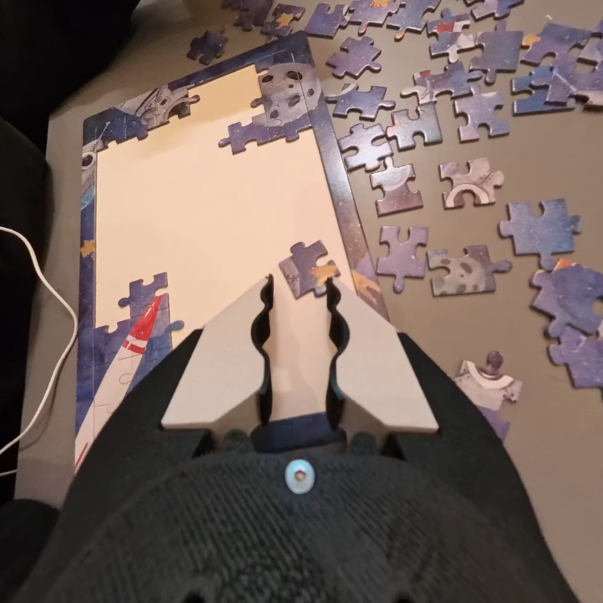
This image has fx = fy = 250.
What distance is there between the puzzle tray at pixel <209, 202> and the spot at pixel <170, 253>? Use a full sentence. The puzzle tray at pixel <209, 202> and the spot at pixel <170, 253> sit about 4.7 cm from each other.
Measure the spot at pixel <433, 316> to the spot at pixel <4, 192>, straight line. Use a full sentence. distance from the spot at pixel <433, 316> to the spot at pixel <4, 192> is roughly 32.0 cm
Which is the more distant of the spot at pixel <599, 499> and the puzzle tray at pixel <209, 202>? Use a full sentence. Of the spot at pixel <599, 499> and the puzzle tray at pixel <209, 202>, the one with the larger depth is the puzzle tray at pixel <209, 202>.
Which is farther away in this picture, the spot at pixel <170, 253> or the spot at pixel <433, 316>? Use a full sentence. Of the spot at pixel <170, 253> and the spot at pixel <433, 316>, the one farther from the camera is the spot at pixel <170, 253>.
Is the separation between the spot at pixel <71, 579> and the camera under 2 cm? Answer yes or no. No.
